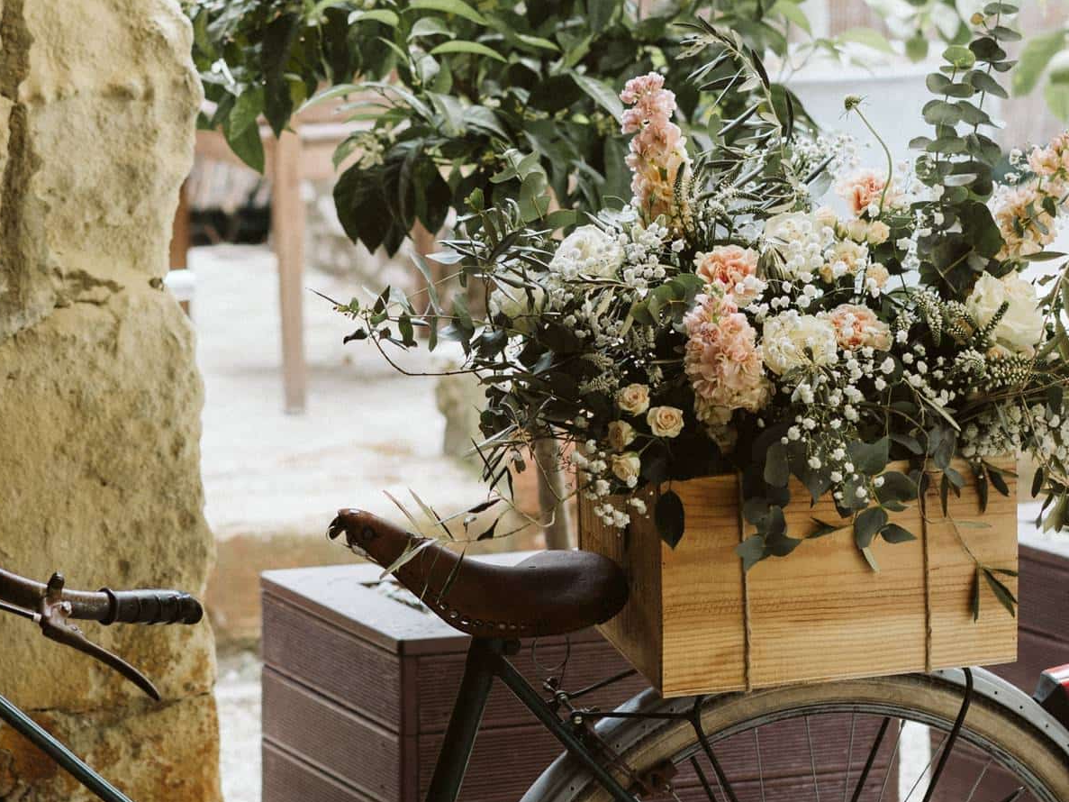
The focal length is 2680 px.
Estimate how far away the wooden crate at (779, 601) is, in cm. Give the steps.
Edges: (581, 546), (1018, 516)
Physical size ≈ 38.8 cm
Apparent size = sqrt((1018 - 581)^2 + (546 - 516)^2) = 438 px
Distance = focal length * physical size / apparent size = 2680 * 38.8 / 438 = 237.4 cm
